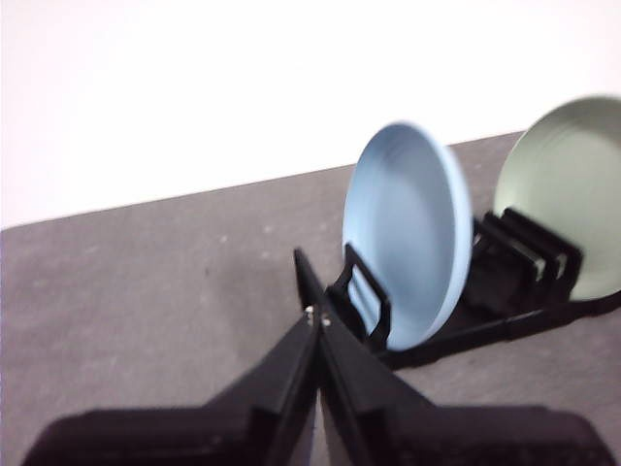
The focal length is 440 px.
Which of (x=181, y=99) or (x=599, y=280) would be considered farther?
(x=181, y=99)

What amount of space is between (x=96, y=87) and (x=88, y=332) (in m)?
0.418

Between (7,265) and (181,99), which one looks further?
(181,99)

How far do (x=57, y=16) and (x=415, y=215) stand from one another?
2.018 ft

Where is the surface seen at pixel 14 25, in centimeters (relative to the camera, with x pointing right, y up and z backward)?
(-44.3, 30.3, -63.9)

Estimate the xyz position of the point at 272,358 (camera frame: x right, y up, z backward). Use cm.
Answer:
(-1.0, -2.8, -9.8)

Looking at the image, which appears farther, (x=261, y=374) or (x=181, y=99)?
(x=181, y=99)

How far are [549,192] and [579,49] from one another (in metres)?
0.584

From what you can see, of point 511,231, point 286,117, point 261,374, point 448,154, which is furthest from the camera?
point 286,117

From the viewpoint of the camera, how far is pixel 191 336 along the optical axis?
0.460 meters

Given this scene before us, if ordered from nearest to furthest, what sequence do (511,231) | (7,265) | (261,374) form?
(261,374), (511,231), (7,265)

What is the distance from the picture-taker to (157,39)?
69.6 centimetres

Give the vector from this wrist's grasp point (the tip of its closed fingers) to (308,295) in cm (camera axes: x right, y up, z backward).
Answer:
(-0.9, -3.3, -29.3)

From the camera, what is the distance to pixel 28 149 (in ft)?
2.342

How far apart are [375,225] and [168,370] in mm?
248

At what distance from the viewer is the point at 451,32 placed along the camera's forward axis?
2.656 ft

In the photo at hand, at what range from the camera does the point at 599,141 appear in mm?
445

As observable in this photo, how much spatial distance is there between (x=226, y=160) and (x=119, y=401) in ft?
1.654

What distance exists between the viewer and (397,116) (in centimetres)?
85.6

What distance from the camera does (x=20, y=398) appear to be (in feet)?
1.327

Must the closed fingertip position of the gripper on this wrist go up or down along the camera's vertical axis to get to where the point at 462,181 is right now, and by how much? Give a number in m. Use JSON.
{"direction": "up", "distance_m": 0.065}

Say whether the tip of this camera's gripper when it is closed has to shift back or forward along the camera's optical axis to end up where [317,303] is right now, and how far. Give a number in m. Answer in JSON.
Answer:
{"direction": "forward", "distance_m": 0.246}

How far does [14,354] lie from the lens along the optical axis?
459 mm

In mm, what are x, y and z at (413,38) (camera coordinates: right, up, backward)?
(173, 352, -798)

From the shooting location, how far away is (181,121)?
759 millimetres

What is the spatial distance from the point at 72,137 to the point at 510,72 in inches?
31.92

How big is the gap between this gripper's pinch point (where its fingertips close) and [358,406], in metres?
0.055
